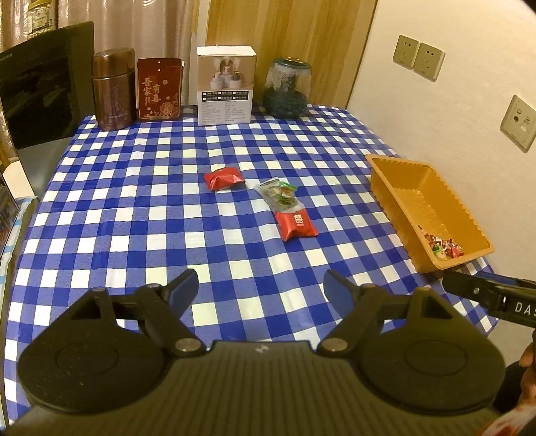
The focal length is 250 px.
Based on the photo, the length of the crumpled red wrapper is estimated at 0.062 m.
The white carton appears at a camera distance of 0.522 m.
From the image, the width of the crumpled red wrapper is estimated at 0.038 m.
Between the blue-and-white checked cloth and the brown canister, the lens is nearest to the blue-and-white checked cloth.
